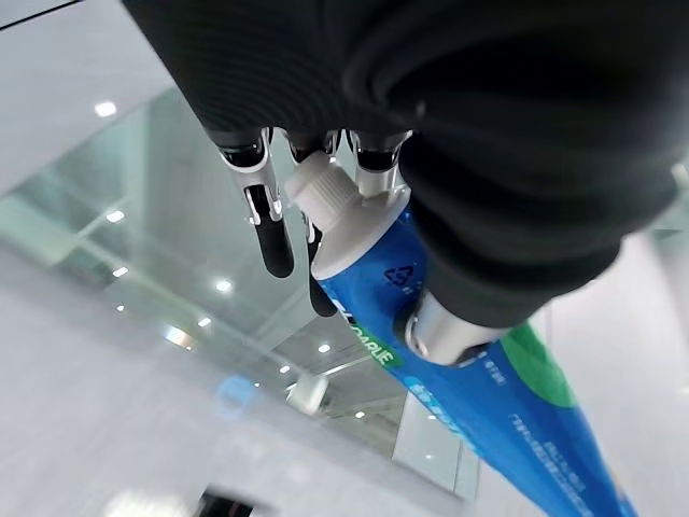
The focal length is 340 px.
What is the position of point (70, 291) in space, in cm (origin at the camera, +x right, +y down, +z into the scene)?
(-33.1, 1.3, 39.8)

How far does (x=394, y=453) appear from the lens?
0.538 meters

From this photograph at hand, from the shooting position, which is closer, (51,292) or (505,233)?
(505,233)

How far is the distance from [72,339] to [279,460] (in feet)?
0.933

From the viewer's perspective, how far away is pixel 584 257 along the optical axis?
6.4 cm

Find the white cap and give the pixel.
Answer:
(323, 194)

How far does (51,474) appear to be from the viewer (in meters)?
0.328

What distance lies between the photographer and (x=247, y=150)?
0.111 m

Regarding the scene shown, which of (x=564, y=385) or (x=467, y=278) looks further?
(x=564, y=385)

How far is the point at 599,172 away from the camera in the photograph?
0.158 ft

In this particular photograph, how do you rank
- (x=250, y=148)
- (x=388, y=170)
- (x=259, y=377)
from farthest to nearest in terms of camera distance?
(x=259, y=377) → (x=388, y=170) → (x=250, y=148)

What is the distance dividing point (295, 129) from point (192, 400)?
0.426 metres

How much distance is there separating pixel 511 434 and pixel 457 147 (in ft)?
0.361

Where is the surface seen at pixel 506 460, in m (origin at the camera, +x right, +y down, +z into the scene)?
(0.057, 0.067, 0.126)

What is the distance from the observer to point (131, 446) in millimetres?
372

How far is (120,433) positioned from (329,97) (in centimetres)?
43.9

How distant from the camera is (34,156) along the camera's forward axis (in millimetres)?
429

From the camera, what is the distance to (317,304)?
0.163 meters
